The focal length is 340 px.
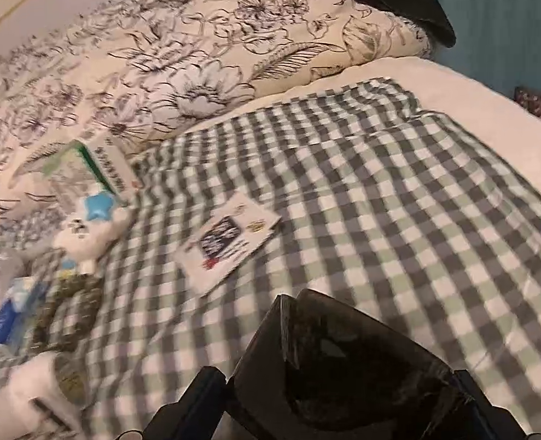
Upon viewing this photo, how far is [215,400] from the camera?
0.321ft

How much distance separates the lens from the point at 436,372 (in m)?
0.076

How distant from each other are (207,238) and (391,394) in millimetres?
162

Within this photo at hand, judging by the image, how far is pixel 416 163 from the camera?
0.673 feet

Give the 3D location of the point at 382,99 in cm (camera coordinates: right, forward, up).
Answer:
(10.0, 29.6, 11.8)

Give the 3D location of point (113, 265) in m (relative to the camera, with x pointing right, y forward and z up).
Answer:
(-0.124, 0.243, -0.029)

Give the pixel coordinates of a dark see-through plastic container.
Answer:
[342,396]

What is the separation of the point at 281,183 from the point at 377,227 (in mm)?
84

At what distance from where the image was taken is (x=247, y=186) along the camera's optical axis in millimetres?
257

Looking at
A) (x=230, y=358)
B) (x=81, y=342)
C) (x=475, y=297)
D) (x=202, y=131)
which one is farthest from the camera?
(x=202, y=131)

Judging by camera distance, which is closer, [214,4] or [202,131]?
[202,131]

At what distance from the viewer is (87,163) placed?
0.281 m

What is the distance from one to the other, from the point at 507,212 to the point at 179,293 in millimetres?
194

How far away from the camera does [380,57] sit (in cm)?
47.7

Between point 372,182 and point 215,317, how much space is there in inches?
4.83

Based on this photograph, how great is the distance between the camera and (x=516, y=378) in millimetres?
91

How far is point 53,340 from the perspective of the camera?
0.202 m

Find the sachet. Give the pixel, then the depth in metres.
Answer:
(226, 237), 0.209 metres

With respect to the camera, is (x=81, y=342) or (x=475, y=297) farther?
(x=81, y=342)
